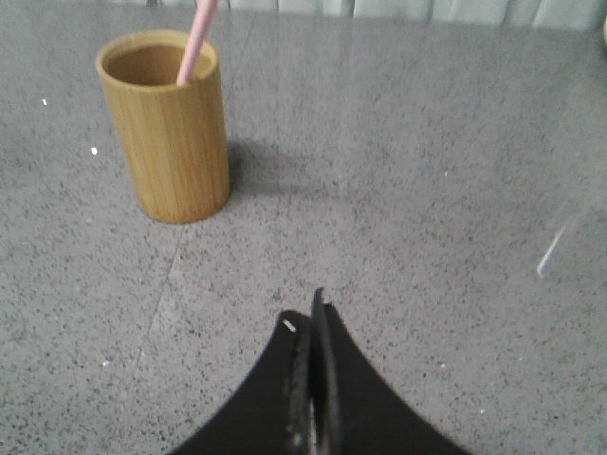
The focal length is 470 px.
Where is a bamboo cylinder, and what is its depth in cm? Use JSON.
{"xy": [169, 127], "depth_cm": 31.6}
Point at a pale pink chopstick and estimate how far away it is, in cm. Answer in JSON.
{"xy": [196, 43], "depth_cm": 27.6}
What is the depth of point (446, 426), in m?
0.286
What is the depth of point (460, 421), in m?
0.288
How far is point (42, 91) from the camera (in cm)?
51.8
